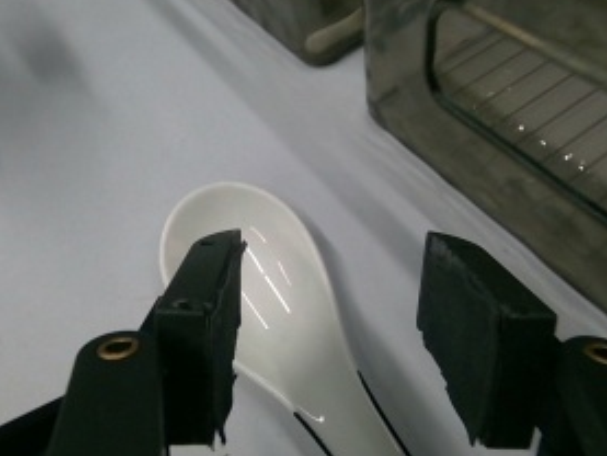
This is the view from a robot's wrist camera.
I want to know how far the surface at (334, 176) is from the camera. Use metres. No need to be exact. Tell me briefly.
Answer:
The depth of the surface at (334, 176) is 0.16 metres.
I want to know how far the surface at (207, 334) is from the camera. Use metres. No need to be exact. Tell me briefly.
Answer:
The depth of the surface at (207, 334) is 0.07 metres.
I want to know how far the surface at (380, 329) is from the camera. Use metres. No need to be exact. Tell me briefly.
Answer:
The depth of the surface at (380, 329) is 0.13 metres.
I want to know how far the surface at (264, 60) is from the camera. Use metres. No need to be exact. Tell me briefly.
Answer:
The depth of the surface at (264, 60) is 0.20 metres.
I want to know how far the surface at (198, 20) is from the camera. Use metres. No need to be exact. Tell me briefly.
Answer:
The depth of the surface at (198, 20) is 0.23 metres.
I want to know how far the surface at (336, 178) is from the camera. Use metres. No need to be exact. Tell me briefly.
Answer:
The depth of the surface at (336, 178) is 0.16 metres.
